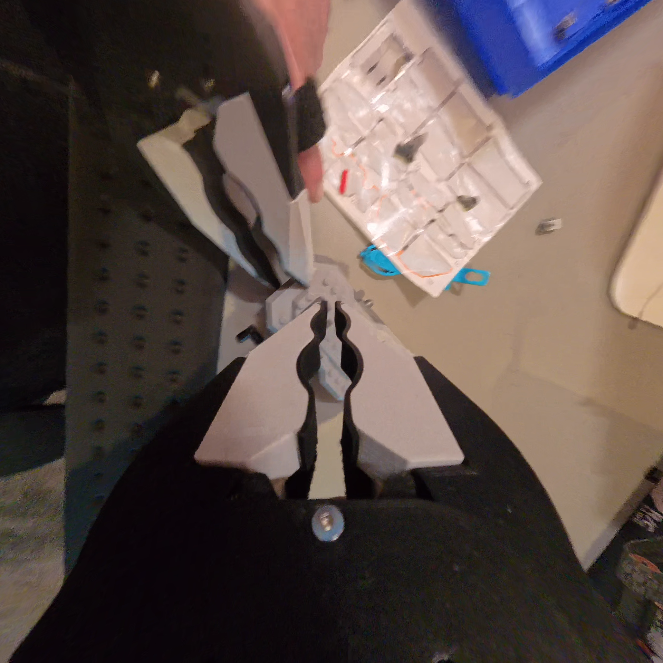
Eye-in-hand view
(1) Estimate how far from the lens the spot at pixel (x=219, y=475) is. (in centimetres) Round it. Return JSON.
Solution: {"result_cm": 6}
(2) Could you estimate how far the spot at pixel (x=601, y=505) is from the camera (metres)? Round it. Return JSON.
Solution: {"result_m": 0.31}
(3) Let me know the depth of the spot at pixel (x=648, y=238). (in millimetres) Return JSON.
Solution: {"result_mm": 247}
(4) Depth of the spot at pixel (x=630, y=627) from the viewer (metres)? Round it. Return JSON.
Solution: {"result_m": 0.27}
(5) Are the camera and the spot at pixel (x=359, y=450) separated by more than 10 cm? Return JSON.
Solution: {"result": false}
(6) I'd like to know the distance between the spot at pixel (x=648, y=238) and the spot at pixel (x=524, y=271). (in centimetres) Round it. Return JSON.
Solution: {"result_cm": 12}
